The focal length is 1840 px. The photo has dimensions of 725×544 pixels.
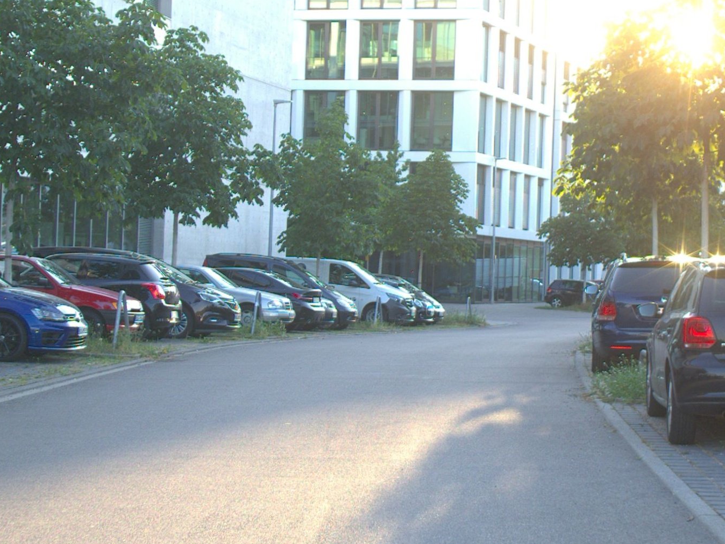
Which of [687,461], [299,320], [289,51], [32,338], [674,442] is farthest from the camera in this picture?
[289,51]

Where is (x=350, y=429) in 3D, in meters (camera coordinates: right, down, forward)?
(-0.10, 1.30, 15.40)

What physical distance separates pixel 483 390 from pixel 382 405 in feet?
8.32

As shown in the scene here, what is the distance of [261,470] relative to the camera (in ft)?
41.1

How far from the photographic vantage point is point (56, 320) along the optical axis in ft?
79.3

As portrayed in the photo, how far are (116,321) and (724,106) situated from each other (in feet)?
37.3

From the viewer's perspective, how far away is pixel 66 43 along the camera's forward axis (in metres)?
27.1

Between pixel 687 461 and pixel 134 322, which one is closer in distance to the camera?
pixel 687 461

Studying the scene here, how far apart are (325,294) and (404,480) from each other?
3022 centimetres

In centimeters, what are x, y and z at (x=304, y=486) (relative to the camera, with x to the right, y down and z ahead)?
(-37, 135, 1170)

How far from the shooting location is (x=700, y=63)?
62.9 ft

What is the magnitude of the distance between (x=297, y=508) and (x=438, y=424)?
17.1ft

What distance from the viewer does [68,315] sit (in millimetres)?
24483

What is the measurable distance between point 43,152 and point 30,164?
13.8 inches

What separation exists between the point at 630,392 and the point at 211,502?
8364mm

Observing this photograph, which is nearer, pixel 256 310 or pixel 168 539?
pixel 168 539

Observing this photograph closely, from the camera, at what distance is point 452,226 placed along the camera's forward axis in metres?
62.3

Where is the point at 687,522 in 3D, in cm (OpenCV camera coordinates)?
(181, 139, 1034)

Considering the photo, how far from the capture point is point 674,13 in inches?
730

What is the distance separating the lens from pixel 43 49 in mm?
26503

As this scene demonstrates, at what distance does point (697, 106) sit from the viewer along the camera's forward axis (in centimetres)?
1842

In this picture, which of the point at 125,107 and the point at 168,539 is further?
the point at 125,107

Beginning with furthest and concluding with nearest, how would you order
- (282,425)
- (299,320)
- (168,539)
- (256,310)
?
(299,320) > (256,310) > (282,425) > (168,539)
